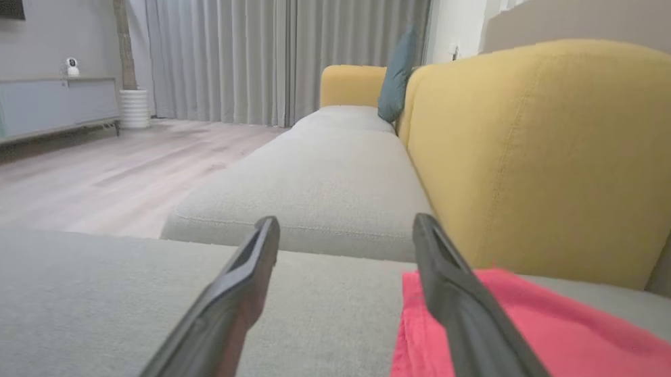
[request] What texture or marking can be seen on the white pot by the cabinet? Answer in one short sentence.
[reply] The white pot has a ribbed surface with horizontal ridges.
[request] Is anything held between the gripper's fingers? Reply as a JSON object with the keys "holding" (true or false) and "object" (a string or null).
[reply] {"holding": false, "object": null}
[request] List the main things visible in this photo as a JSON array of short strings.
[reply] ["sofa", "cushion", "red cloth", "curtains", "low cabinet", "small white device", "white pot", "wooden floor", "gripper fingers"]
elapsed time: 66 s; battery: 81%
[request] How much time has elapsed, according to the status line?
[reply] 66 seconds
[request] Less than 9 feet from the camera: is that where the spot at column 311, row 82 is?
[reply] no
